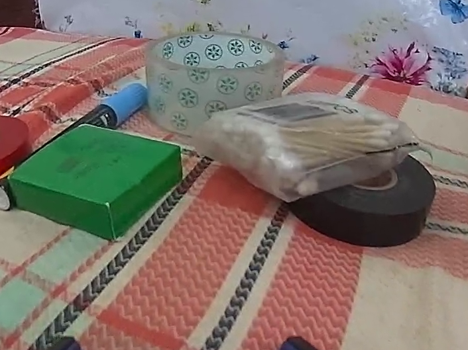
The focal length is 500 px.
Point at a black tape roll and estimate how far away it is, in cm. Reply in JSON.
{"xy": [382, 216], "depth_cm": 20.2}
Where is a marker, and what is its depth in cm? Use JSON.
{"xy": [120, 106], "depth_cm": 29.6}
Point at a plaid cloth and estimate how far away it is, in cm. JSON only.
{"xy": [179, 311], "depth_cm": 17.5}
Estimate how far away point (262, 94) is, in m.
0.27
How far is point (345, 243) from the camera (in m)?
0.21
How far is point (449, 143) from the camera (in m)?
0.29
